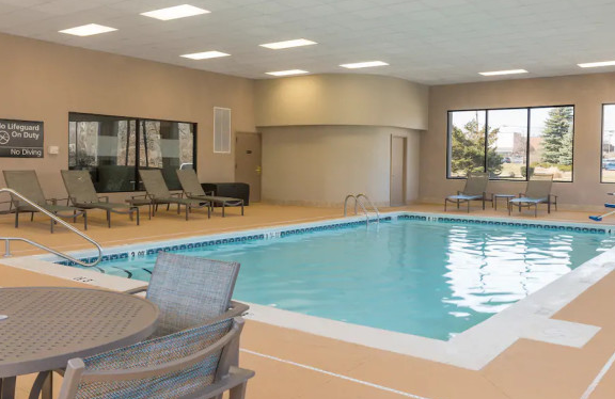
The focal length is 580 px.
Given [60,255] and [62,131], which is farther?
[62,131]

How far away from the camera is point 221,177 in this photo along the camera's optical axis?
14.7 metres

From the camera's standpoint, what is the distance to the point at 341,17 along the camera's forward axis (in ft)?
28.6

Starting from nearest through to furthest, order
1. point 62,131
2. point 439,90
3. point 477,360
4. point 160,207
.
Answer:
point 477,360
point 62,131
point 160,207
point 439,90

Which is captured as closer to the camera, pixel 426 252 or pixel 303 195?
pixel 426 252

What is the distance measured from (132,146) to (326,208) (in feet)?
16.1

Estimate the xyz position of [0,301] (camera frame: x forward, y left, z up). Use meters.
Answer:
(2.15, 1.12, -0.37)

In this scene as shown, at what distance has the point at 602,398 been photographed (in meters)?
2.84

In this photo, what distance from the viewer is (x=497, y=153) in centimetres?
1562

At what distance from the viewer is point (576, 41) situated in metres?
10.2

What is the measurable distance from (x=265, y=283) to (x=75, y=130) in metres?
6.79

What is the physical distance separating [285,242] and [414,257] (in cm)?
230

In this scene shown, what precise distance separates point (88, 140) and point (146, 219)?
2139 mm

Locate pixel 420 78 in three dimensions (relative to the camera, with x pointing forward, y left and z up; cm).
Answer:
(1487, -289, 311)

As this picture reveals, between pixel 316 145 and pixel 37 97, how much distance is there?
670 cm

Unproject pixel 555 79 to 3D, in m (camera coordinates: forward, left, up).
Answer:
(14.38, -6.15, 2.98)

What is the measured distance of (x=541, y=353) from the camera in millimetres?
3484

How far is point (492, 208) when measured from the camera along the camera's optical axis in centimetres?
1503

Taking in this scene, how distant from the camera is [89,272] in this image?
18.2 feet

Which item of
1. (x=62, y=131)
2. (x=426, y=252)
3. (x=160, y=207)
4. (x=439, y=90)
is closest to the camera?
(x=426, y=252)

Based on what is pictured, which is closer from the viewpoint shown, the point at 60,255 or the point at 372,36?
the point at 60,255

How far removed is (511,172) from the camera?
51.0 feet

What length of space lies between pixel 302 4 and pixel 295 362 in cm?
597
